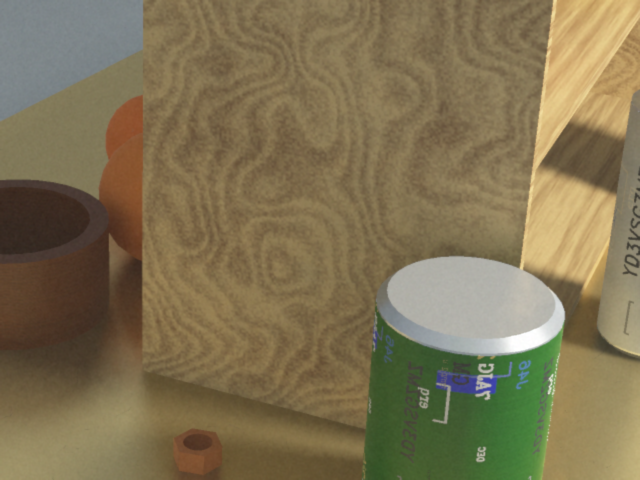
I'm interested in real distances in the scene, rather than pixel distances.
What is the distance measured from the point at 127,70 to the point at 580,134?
32.1 cm

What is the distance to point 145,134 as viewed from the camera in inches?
27.71

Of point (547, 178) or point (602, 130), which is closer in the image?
point (547, 178)

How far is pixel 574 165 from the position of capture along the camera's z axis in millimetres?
991

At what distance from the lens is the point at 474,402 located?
23.42 inches

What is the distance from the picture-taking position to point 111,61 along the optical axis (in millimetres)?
3129

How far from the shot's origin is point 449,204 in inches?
26.04

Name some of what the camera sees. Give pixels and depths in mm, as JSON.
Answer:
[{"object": "nut", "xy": [197, 451], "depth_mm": 685}]

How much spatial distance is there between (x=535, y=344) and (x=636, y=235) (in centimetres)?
19.3

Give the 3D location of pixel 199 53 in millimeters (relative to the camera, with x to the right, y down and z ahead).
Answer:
(-52, -80, 676)

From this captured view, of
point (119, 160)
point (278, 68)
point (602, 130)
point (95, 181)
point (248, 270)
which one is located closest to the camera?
point (278, 68)

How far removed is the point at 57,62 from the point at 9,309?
2.408 m

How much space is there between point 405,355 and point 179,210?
16.1cm

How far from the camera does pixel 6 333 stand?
0.766 meters

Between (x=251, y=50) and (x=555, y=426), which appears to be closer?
(x=251, y=50)

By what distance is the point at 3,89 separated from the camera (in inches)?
116.90

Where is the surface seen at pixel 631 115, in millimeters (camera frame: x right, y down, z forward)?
(150, -60, 756)

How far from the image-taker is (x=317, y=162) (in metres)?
0.677
